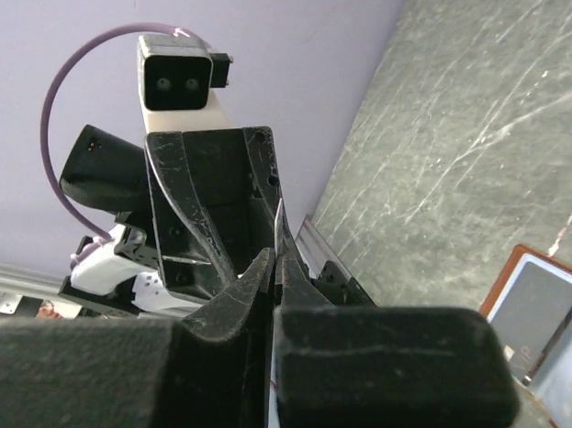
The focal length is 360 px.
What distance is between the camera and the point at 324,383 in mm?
30

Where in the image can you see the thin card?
[281, 236]

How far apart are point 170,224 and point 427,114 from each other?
432 mm

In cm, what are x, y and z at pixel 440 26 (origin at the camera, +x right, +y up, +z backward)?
(23.9, 29.2, -55.0)

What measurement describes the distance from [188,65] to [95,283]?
38.7cm

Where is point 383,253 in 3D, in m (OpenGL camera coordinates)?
(0.140, -0.057, -0.517)

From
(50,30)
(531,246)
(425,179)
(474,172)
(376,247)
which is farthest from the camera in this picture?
(50,30)

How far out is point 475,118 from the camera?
1.389ft

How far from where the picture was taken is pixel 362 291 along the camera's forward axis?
53.0 cm

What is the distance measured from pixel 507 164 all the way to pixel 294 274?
34.2cm

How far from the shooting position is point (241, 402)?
64 millimetres

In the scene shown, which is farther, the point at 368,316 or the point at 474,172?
the point at 474,172

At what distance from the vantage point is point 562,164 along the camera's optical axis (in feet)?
1.011

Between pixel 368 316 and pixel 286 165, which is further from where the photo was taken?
pixel 286 165

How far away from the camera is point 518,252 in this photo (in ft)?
1.041

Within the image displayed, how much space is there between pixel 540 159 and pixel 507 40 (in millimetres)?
173

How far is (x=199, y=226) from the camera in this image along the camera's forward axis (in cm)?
19.2

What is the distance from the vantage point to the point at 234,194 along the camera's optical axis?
211 millimetres
